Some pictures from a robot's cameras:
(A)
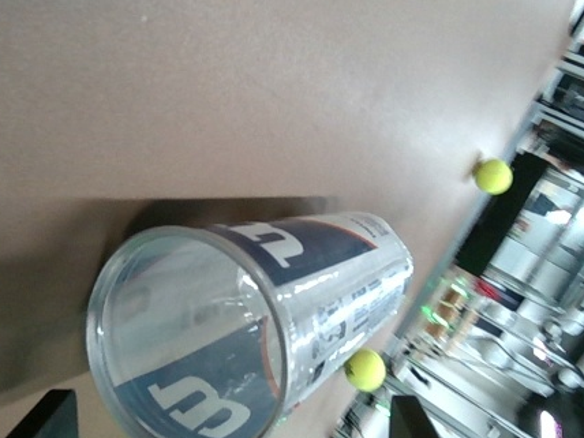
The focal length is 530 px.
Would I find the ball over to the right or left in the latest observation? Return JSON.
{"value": "right"}
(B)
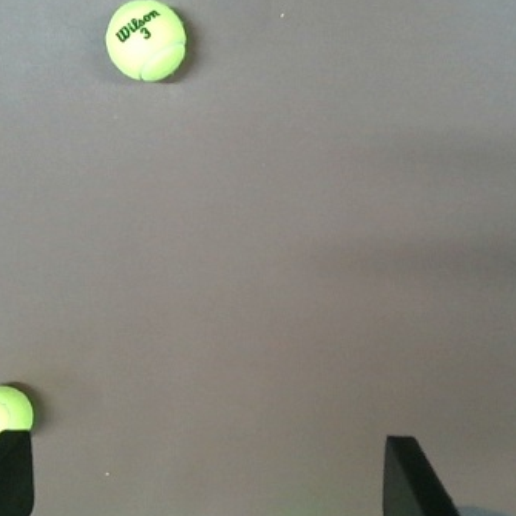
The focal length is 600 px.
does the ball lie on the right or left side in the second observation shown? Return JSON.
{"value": "left"}
